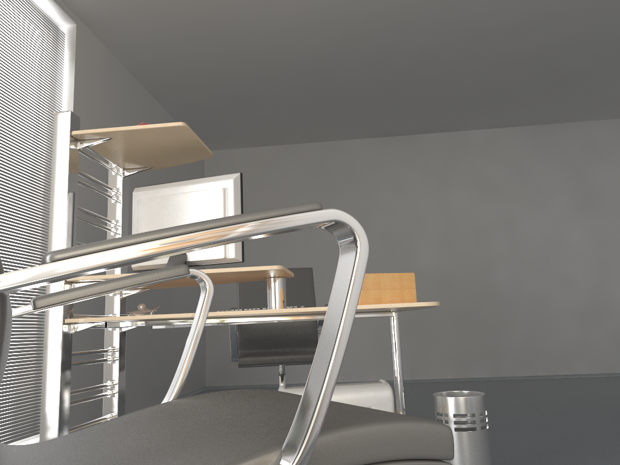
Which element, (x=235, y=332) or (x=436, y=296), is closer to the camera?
(x=235, y=332)

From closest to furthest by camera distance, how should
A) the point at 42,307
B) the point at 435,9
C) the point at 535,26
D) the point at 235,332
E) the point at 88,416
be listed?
the point at 42,307 < the point at 235,332 < the point at 88,416 < the point at 435,9 < the point at 535,26

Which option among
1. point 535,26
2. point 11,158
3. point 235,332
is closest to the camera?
point 235,332

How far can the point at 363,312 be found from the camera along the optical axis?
2.22 m

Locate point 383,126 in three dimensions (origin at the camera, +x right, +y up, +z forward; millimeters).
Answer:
(877, 1259, 6401)

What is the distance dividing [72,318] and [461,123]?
17.7 ft

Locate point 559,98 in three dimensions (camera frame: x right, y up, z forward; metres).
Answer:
(2.69, 1.45, 5.79)

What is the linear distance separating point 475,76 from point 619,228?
2690 millimetres

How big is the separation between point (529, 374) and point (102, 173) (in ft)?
16.3

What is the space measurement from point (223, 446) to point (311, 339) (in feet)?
8.89

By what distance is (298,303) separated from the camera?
3318mm

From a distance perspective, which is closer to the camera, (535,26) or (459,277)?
(535,26)

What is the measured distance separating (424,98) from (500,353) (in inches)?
118

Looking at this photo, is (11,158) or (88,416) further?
(88,416)

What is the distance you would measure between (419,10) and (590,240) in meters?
3.73

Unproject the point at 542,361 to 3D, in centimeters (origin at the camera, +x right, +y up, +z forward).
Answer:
(264, -147, 609)

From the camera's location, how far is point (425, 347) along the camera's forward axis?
6.26m

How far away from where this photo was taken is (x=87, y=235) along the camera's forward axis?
3.91 metres

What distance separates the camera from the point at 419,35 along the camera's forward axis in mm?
4412

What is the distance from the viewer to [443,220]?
649cm

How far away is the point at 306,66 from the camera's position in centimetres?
485

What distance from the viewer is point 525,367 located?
610cm

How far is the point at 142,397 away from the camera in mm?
4674
